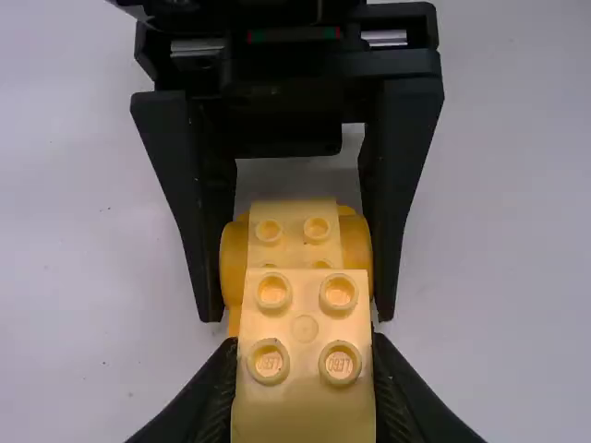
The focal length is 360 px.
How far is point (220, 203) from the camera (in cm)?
13.8
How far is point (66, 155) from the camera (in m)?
0.201
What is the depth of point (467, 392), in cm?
13.3
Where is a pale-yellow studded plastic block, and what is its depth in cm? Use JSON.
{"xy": [305, 385], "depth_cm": 8.1}
